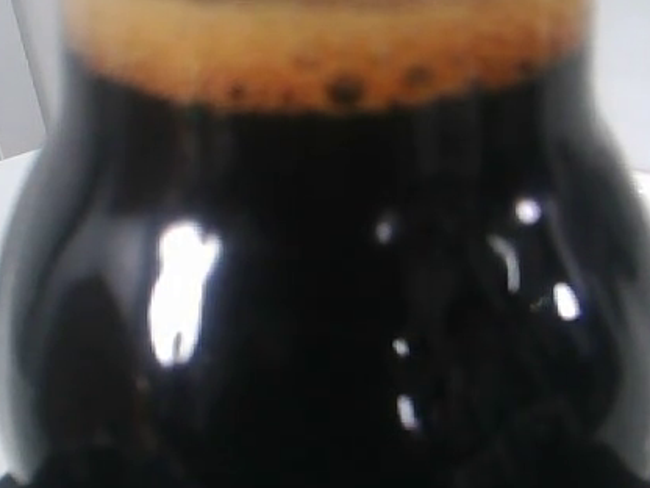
what depth is pixel column 22, row 83 at -> The range from the camera to pixel column 22, row 83 is 46.7 centimetres.
How far does the camera sit from pixel column 588, row 46? -> Pixel column 588, row 46 lies at roughly 55.0 centimetres from the camera.
Could you check which is nearer to the camera, pixel column 5, row 449 or pixel column 613, row 69? -> Looking at pixel column 5, row 449 and pixel column 613, row 69, the camera sits closer to pixel column 5, row 449.
90 centimetres: is pixel column 616, row 22 farther than that from the camera? Answer yes or no. -> no
Pixel column 616, row 22 from pixel column 613, row 69, distance? -> Measured point to point, pixel column 616, row 22 and pixel column 613, row 69 are 9.2 centimetres apart.
